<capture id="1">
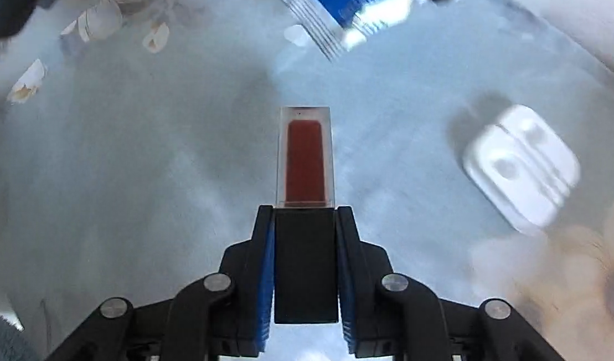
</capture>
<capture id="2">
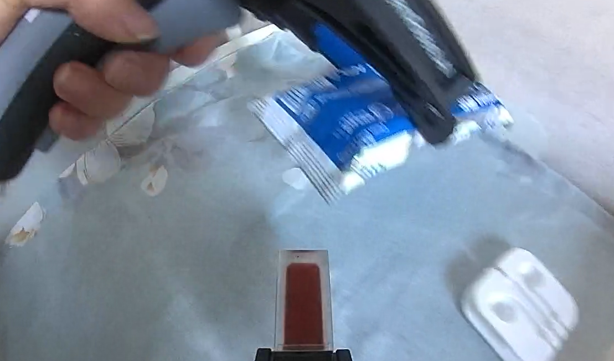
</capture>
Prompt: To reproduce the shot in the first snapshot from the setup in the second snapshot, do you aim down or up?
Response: down

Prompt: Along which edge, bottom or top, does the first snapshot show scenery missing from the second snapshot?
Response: bottom

